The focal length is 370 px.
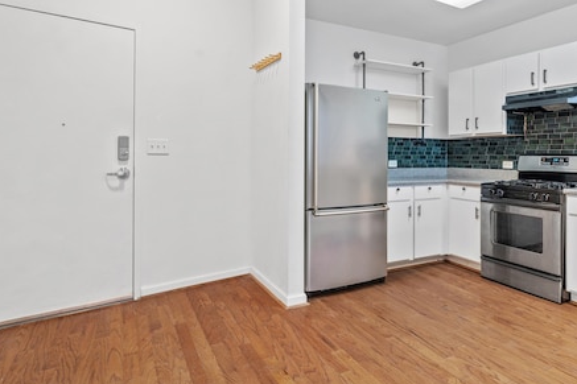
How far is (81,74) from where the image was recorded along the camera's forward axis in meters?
2.90

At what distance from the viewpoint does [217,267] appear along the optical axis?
11.7 ft

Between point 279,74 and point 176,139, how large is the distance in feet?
3.42

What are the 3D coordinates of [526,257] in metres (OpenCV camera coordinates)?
(2.05, 0.57, 3.04)

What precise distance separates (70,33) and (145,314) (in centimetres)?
212

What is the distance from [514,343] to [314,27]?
3324mm

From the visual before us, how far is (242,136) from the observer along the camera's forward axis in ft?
11.7

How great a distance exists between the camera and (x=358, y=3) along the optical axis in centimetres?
334

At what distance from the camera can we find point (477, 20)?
3569mm

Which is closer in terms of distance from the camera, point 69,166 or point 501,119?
point 69,166

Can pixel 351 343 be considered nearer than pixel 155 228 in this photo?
Yes

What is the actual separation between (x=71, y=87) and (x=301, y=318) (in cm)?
237

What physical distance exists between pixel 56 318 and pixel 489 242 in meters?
3.58

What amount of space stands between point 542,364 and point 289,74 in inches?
97.5

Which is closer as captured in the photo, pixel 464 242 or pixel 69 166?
pixel 69 166

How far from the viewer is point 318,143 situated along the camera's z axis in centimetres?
302

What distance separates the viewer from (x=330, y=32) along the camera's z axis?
153 inches

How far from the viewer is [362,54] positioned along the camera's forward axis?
3980mm

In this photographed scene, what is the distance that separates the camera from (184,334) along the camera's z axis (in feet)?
8.51

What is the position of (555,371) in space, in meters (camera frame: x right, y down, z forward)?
(1.44, 0.97, 1.93)

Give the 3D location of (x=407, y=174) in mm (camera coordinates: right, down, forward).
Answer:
(1434, -209, 4330)

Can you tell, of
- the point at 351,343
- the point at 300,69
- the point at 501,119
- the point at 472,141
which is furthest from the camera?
the point at 472,141

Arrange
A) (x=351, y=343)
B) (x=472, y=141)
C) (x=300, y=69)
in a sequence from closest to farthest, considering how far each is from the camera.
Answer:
(x=351, y=343) → (x=300, y=69) → (x=472, y=141)
